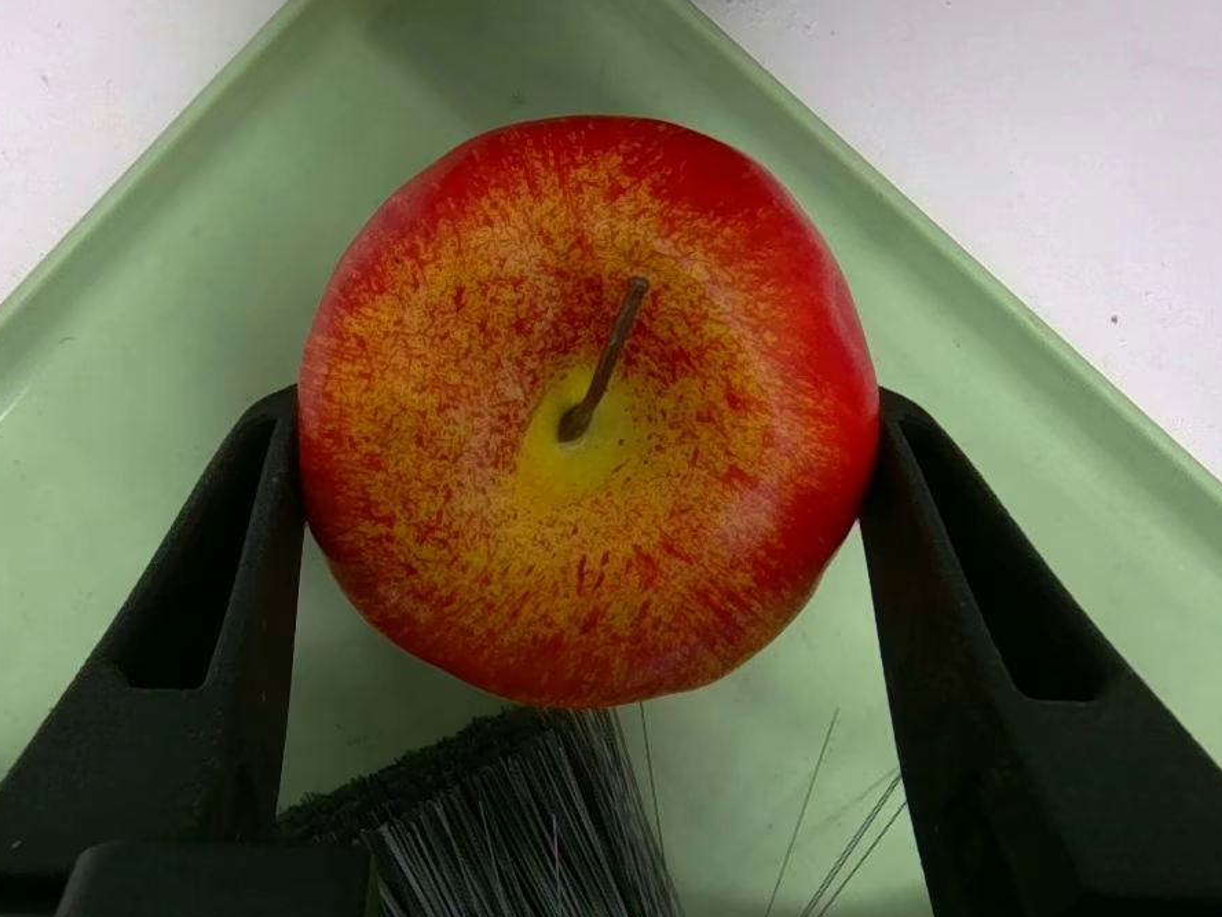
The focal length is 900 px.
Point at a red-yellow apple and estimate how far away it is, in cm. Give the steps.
Position in the image: (585, 408)
Opposite edges: (588, 116), (588, 705)
Span in the image = 705 − 116 = 589 px
Actual span ≈ 6.9 cm
Distance from the camera = focal length × actual span / span in the image = 900 × 6.9 / 589 = 10.5 cm
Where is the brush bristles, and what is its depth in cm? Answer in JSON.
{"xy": [489, 822], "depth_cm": 13.4}
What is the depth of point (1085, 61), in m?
0.177
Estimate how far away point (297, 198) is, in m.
0.171
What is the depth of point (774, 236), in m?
0.099
